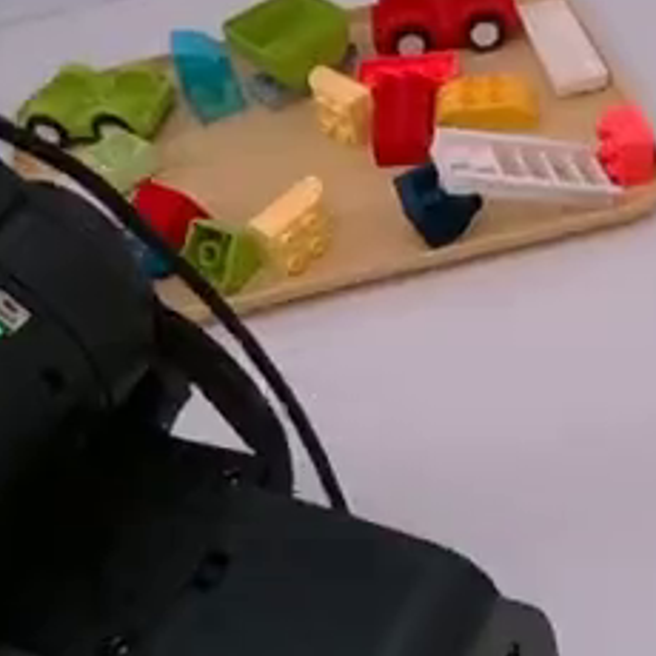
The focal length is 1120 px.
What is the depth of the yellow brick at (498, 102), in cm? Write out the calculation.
Physical span ≈ 5.9 cm
Edge pixels: (437, 102), (537, 102)
Span in the image = 537 − 437 = 100 px
Distance from the camera = focal length × physical span / span in the image = 1120 × 5.9 / 100 = 66.1 cm
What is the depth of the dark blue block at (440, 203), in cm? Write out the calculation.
Physical span ≈ 4.1 cm
Edge pixels: (416, 169), (461, 232)
Span in the image = √((461 − 416)² + (232 − 169)²) = 77 px
Distance from the camera = focal length × physical span / span in the image = 1120 × 4.1 / 77 = 59.6 cm
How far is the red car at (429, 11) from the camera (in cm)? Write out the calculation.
Physical span ≈ 9.3 cm
Edge pixels: (371, 14), (514, 8)
Span in the image = √((514 − 371)² + (14 − 8)²) = 143 px
Distance from the camera = focal length × physical span / span in the image = 1120 × 9.3 / 143 = 72.8 cm
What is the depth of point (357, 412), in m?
0.534
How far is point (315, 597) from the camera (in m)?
0.179
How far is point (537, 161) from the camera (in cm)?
60.0
